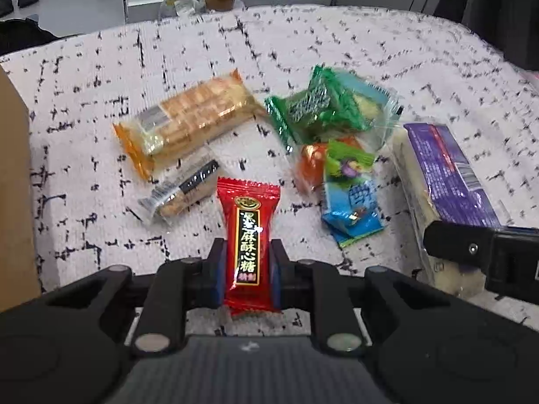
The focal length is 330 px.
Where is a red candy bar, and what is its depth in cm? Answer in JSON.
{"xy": [248, 204], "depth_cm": 15.7}
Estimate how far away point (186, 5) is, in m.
1.009
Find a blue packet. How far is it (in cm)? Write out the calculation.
Position in the image: (348, 209)
Opposite edges: (352, 146), (352, 237)
Size in pixels = 237 - 146 = 91 px
True size: about 5.4 cm
Depth = focal length * true size / size in pixels = 330 * 5.4 / 91 = 19.6 cm
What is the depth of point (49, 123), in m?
0.224
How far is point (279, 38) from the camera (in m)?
0.295
